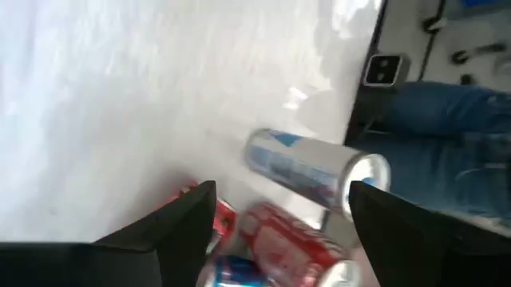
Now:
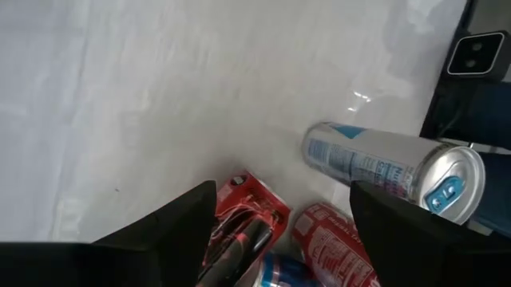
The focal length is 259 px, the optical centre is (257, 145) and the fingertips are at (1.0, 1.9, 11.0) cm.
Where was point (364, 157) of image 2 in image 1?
[299, 163]
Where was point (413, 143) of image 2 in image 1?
[336, 152]
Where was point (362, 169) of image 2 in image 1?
[298, 174]
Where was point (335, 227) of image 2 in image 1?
[278, 225]
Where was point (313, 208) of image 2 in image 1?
[257, 209]
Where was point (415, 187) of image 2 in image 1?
[339, 189]
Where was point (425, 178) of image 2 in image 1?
[347, 181]
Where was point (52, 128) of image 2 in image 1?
out of view
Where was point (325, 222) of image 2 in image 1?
[268, 221]
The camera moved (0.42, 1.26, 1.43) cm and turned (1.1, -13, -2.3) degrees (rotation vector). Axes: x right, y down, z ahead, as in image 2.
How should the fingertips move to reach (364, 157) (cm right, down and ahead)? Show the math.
Match in image 1: (299, 163)
Lens distortion: small
Corrected for the turn = (299, 163) rotated by (-1.1, 13, 2.3) degrees = (362, 172)
Parallax in y = 172 - 157 = 15 px
Pixels from centre = 172 - 145 = 27 px
Depth = (focal length * move down - pixels from centre * move ahead) / parallax = (259 * 1.26 - 27 * 1.43) / 15 = (326.34 - 38.61) / 15 = 287.73 / 15 = 19.2 cm
Right of the camera = (x - centre x) * depth / focal length = (364 - 257) * 19.2 / 259 = 7.9 cm
Down from the camera = (y - centre y) * depth / focal length = (157 - 145) * 19.2 / 259 = 0.9 cm
From the fingertips = (right, down, depth) - fingertips = (7.9, 0.9, 19.2) - (1.0, 1.9, 11.0) = (6.9, -1.0, 8.2) cm
If I closed now, would that point be between the fingertips? no
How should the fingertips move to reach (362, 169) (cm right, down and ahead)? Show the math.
Match in image 1: (298, 174)
Lens distortion: small
Corrected for the turn = (298, 174) rotated by (-1.1, 13, 2.3) degrees = (360, 184)
Parallax in y = 184 - 169 = 15 px
Pixels from centre = 184 - 145 = 39 px
Depth = (focal length * move down - pixels from centre * move ahead) / parallax = (259 * 1.26 - 39 * 1.43) / 15 = (326.34 - 55.77) / 15 = 270.57 / 15 = 18.0 cm
Right of the camera = (x - centre x) * depth / focal length = (362 - 257) * 18.0 / 259 = 7.3 cm
Down from the camera = (y - centre y) * depth / focal length = (169 - 145) * 18.0 / 259 = 1.7 cm
From the fingertips = (right, down, depth) - fingertips = (7.3, 1.7, 18.0) - (1.0, 1.9, 11.0) = (6.3, -0.2, 7.0) cm
If I closed now, would that point be between the fingertips? no
